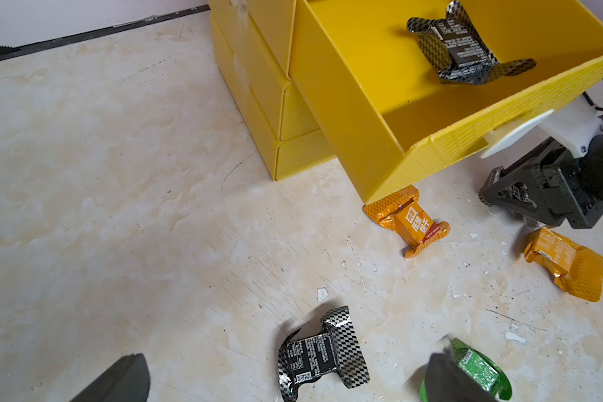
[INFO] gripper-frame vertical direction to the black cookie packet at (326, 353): down
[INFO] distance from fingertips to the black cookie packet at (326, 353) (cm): 20.3
